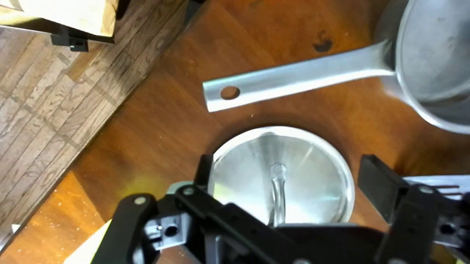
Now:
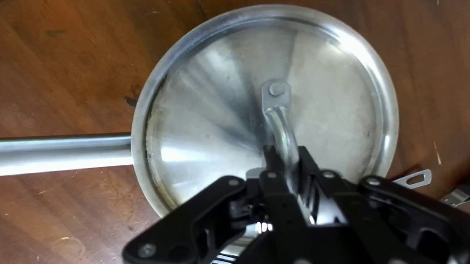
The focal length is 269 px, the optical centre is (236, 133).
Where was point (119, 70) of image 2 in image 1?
[306, 20]
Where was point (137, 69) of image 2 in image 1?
[322, 15]
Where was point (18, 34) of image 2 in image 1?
[229, 12]
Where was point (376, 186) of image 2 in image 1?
on the gripper
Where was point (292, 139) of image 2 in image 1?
out of view
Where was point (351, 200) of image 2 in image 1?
on the gripper
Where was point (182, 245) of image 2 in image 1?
on the gripper
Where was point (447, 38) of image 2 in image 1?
out of view
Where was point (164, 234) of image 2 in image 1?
on the gripper
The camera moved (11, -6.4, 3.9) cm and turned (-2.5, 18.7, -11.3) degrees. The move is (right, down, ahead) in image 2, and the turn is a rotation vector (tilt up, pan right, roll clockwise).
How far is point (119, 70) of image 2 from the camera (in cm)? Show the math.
Match in image 1: (306, 20)
Lens distortion: small
Without the rotation = (306, 20) rotated by (2.5, -18.7, 11.3) degrees = (239, 18)
Parallax in x = 239 - 119 = 120 px
Pixels from centre = 239 - 236 = 3 px
Depth = (focal length * move right - pixels from centre * move ahead) / parallax = (269 * 11 - 3 * 3.9) / 120 = (2959 - 11.7) / 120 = 2947.3 / 120 = 24.6 cm
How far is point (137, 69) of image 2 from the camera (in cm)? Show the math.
Match in image 1: (322, 15)
Lens distortion: small
Without the rotation = (322, 15) rotated by (2.5, -18.7, 11.3) degrees = (254, 18)
Parallax in x = 254 - 137 = 117 px
Pixels from centre = 254 - 236 = 18 px
Depth = (focal length * move right - pixels from centre * move ahead) / parallax = (269 * 11 - 18 * 3.9) / 117 = (2959 - 70.2) / 117 = 2888.8 / 117 = 24.7 cm
